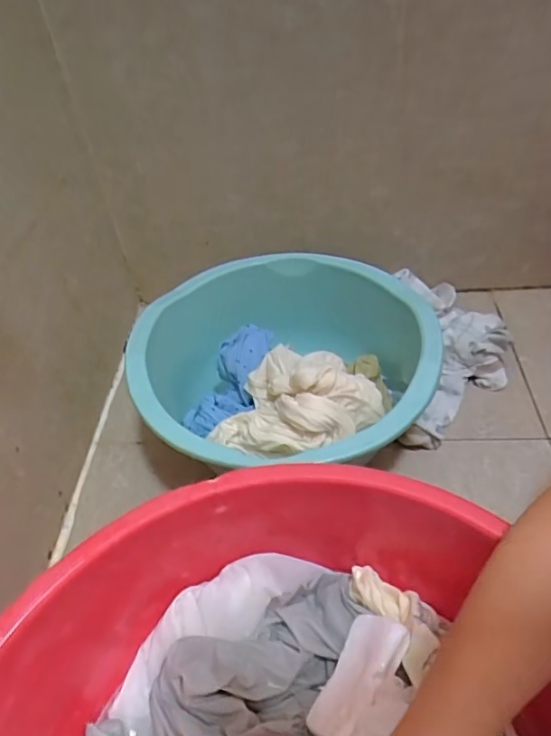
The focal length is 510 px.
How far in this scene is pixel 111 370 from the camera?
2.618ft

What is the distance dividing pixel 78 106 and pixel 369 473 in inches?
24.73

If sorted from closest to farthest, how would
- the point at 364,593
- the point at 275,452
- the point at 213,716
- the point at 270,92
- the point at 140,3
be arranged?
the point at 213,716, the point at 364,593, the point at 275,452, the point at 140,3, the point at 270,92

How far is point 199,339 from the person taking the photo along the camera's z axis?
30.23 inches

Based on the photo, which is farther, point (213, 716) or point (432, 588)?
point (432, 588)

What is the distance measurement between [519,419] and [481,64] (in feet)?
1.628

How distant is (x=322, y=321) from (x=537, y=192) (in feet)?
1.320

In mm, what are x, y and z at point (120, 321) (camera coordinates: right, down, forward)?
(-252, -76, 829)

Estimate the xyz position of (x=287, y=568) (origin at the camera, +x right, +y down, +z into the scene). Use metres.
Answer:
(0.012, 0.198, 0.506)

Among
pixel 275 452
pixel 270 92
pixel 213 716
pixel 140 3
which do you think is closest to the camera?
pixel 213 716

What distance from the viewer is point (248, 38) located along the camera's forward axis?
2.184 ft

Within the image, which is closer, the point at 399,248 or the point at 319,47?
the point at 319,47

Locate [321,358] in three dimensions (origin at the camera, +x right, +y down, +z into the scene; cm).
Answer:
(5.3, -1.1, 59.3)

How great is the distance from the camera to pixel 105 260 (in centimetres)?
78.2

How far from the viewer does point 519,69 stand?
0.670m

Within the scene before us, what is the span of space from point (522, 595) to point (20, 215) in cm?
58.9

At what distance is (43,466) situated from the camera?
602mm

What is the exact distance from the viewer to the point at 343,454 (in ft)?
1.660

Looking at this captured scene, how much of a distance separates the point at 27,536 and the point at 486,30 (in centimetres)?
80.5

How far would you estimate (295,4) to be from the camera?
2.072 feet

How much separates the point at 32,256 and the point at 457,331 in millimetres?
582

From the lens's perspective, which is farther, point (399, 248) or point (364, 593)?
point (399, 248)

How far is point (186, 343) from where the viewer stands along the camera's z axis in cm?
76.8
